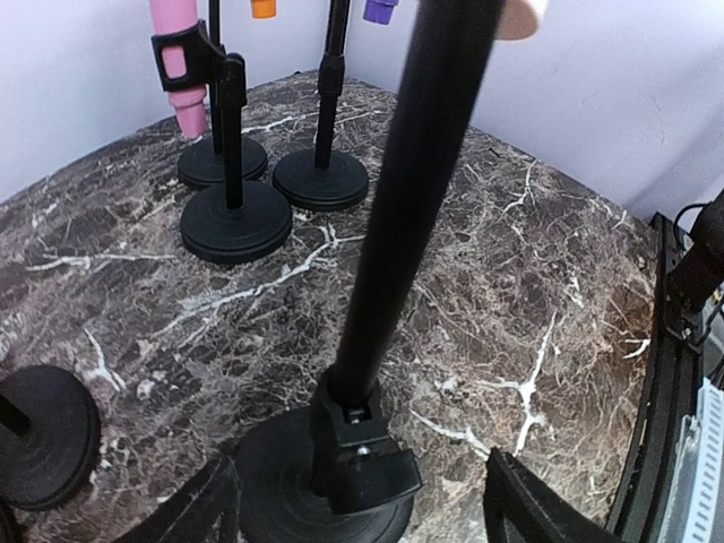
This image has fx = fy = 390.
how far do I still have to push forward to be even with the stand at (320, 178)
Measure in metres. 0.351 m.
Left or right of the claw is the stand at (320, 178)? Left.
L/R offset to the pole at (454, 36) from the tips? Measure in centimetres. Right by 1.1 cm.
